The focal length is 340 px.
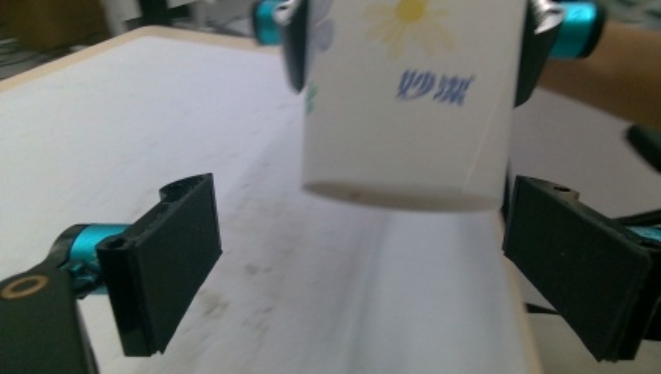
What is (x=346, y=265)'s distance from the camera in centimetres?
22.2

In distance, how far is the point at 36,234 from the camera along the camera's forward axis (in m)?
0.22

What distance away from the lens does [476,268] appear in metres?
0.23

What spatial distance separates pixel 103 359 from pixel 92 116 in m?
0.27

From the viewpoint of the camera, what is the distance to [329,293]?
0.671 feet

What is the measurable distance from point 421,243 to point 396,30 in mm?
183

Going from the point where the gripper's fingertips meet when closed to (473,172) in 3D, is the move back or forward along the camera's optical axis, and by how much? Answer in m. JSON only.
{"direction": "back", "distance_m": 0.025}

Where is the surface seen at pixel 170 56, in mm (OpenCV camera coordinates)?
(-231, -188, 487)

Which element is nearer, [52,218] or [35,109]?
[52,218]

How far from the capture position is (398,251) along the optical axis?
23.6cm

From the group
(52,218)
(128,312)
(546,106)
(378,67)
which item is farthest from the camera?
(546,106)

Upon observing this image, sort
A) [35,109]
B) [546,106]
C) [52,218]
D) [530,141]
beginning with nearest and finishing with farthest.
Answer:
1. [52,218]
2. [35,109]
3. [530,141]
4. [546,106]

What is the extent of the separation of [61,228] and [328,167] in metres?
0.23

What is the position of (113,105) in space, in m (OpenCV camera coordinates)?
(-0.234, -0.088, 0.360)

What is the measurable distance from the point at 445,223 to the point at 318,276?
112 millimetres

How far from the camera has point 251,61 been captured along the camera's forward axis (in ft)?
1.65

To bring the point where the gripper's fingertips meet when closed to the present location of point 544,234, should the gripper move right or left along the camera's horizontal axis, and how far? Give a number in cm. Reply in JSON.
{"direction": "right", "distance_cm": 4.1}

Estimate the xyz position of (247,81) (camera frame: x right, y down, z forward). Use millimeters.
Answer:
(-109, -137, 439)

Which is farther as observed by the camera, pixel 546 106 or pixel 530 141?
pixel 546 106

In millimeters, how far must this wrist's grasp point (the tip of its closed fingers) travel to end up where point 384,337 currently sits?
107

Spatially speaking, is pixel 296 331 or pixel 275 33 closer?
pixel 275 33

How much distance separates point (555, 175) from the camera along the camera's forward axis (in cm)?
150.8

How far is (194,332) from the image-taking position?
179mm

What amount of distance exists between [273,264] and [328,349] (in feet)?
0.21

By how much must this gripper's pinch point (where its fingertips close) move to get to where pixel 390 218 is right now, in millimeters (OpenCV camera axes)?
(37, 17, 148)

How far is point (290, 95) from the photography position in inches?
16.44

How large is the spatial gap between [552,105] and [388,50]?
2522mm
